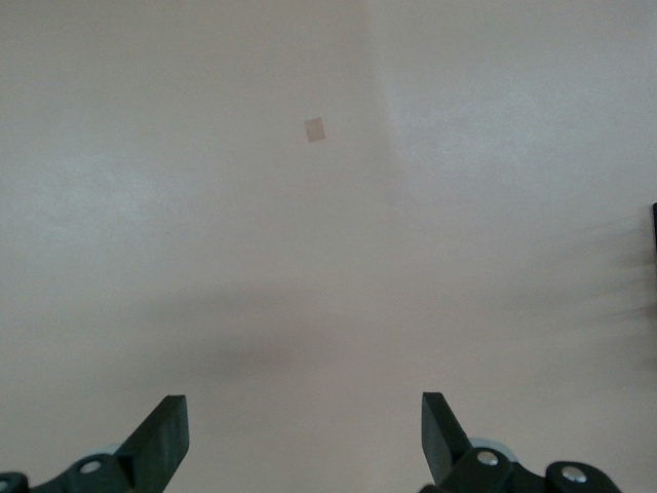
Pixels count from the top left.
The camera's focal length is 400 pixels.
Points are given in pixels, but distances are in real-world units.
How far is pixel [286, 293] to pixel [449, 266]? 230 millimeters
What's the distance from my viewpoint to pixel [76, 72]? 541 millimeters
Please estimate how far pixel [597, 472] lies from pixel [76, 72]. 678 millimeters
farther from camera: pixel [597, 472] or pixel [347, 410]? pixel [347, 410]
